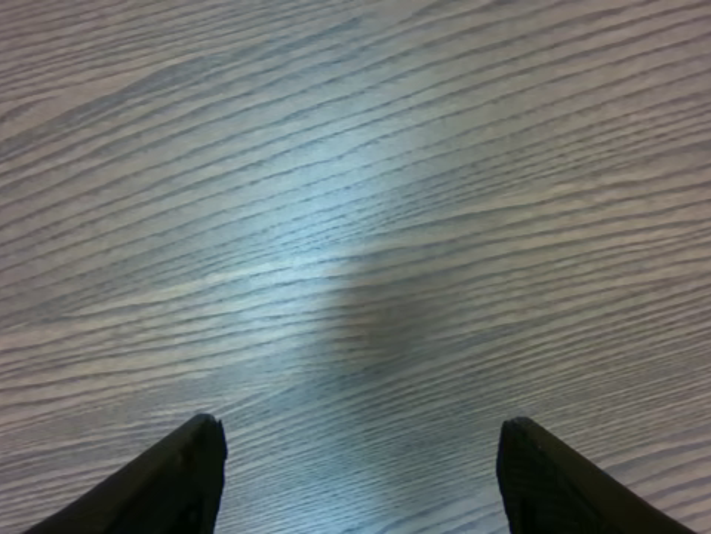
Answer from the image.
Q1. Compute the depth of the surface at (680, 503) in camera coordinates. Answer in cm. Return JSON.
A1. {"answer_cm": 28}

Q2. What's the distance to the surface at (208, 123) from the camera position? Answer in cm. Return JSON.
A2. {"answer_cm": 27}

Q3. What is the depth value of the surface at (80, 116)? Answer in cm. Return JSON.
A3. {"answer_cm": 27}

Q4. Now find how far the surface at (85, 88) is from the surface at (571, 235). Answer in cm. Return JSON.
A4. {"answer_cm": 29}

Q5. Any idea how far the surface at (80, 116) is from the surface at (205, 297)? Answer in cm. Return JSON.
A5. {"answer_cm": 12}

